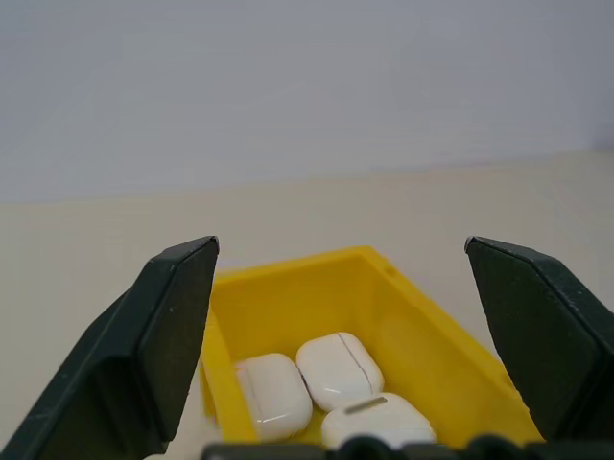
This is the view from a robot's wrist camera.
1. The white case near column 342, row 374: how wide (mm)?
about 42 millimeters
2. So how far away from us is the white case near column 342, row 374 in this picture (mm)?
about 221 millimeters
